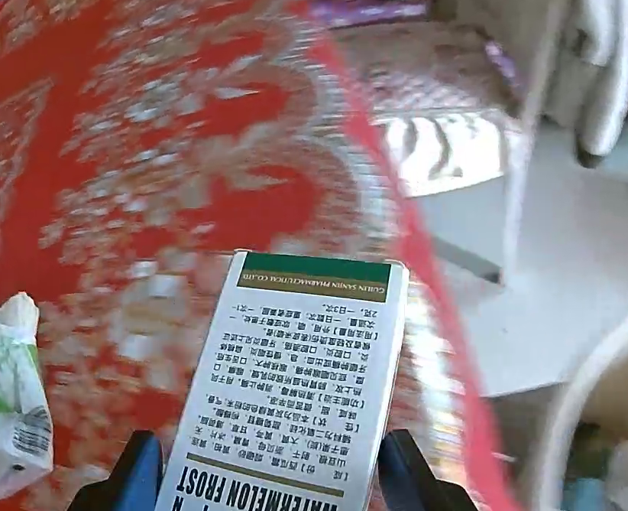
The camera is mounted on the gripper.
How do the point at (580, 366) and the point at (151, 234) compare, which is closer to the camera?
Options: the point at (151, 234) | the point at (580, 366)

the point at (580, 366)

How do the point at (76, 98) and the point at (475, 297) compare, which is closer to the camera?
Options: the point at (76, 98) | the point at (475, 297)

the point at (76, 98)

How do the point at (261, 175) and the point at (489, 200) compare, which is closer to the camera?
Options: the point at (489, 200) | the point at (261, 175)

the point at (261, 175)

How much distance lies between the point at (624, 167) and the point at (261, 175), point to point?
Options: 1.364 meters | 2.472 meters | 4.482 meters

1.364 meters

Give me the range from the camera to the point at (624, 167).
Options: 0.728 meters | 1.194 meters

1.194 meters

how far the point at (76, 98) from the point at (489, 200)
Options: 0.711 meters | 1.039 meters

1.039 meters

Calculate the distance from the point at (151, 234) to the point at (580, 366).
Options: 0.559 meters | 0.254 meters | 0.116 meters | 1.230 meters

0.254 meters

